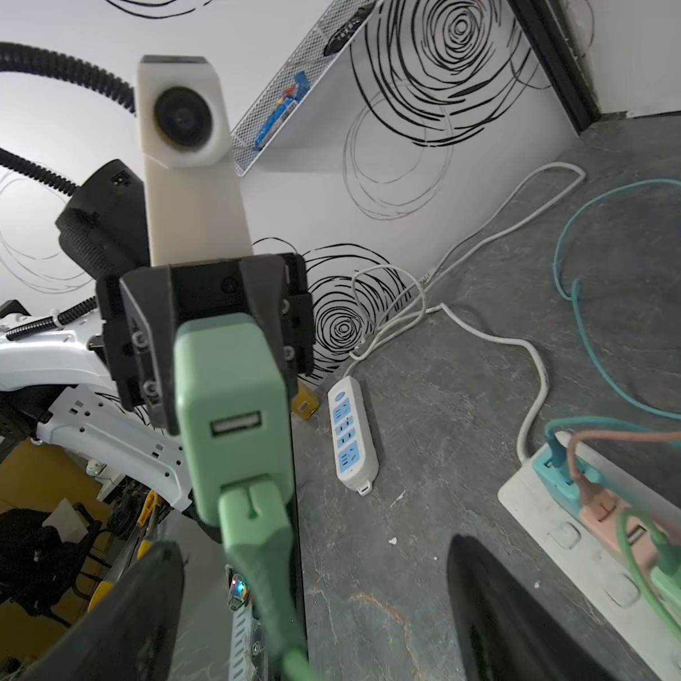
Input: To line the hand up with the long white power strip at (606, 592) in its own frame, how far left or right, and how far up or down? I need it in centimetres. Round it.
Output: You'd move 18 cm to the right and 15 cm down.
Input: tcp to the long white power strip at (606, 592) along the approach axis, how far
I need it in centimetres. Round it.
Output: 9 cm from the fingertips.
